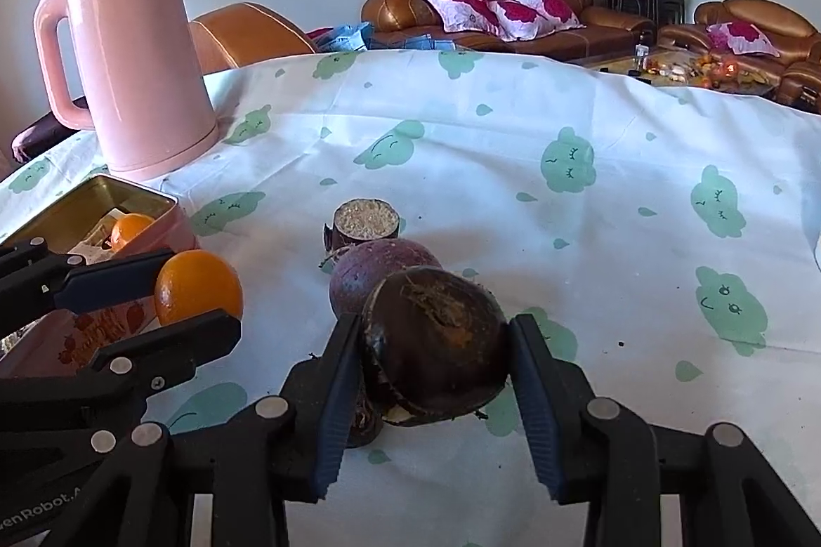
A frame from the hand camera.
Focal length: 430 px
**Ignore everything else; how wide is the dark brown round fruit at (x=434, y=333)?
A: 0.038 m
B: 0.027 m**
A: 0.038 m

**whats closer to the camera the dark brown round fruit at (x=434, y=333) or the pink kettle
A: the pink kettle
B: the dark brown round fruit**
B: the dark brown round fruit

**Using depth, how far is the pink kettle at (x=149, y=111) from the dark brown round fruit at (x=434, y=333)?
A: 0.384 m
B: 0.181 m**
A: 0.384 m

